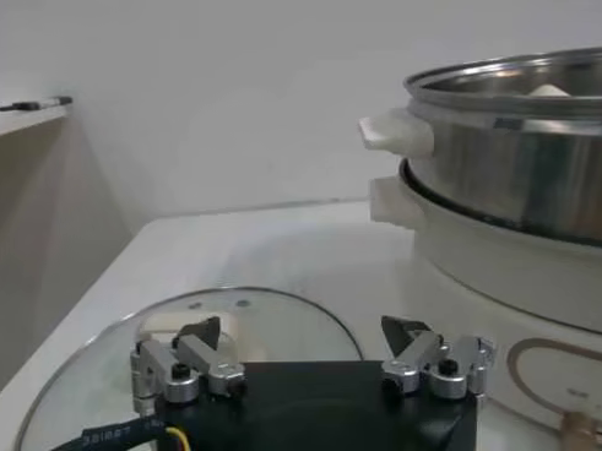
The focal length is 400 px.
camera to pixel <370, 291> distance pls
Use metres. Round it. ~0.44 meters
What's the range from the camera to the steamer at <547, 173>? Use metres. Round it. ~0.21 meters
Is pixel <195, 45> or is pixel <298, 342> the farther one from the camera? pixel <195, 45>
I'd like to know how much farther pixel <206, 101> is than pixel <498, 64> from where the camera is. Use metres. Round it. ~0.22 meters
